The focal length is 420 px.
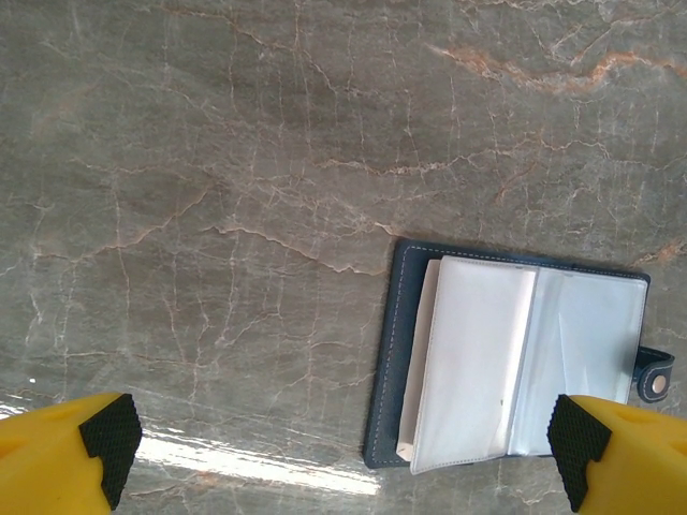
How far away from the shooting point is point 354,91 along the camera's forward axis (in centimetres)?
17.0

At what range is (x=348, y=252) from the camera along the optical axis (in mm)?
177

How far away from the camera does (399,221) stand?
18.3cm

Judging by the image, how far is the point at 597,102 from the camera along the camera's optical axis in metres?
0.21

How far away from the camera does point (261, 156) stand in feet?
0.53

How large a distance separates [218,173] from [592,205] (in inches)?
7.38

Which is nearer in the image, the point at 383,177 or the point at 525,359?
the point at 383,177

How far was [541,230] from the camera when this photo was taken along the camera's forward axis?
21.0cm

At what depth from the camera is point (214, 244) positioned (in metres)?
0.16

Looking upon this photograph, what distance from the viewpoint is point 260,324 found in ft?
0.55

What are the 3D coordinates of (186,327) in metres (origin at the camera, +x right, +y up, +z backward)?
(-0.057, -0.026, -0.159)

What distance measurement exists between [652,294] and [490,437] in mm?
133

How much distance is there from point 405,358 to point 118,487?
12.8 centimetres

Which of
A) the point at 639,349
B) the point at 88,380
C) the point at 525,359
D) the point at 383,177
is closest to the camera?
the point at 88,380

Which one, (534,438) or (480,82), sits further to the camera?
(534,438)

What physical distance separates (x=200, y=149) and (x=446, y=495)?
0.648 ft

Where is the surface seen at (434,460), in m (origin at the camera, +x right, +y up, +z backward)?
(0.044, -0.093, -0.193)

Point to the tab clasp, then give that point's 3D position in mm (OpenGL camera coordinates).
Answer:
[655,376], at (162, -60, -214)

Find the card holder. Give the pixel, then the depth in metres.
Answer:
[515,365], 0.201 metres
